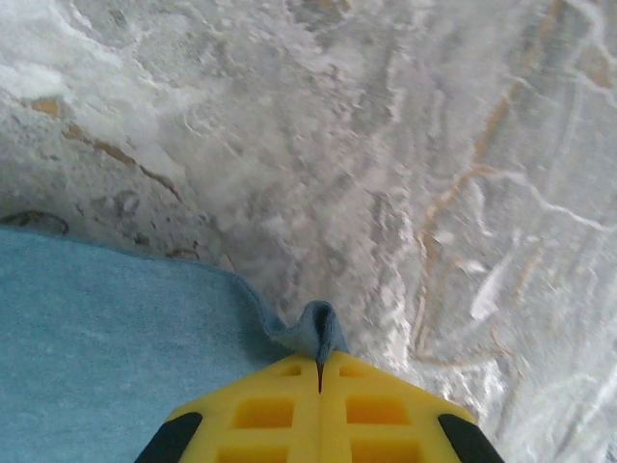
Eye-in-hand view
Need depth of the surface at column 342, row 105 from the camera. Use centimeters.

9.7 cm

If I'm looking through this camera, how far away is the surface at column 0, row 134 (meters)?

0.076 m

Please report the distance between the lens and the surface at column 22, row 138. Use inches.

3.1 in

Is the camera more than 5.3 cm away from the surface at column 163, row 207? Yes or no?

yes

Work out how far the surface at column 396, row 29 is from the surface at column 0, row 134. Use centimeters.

9.1 cm

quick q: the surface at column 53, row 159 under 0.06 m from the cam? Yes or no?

no

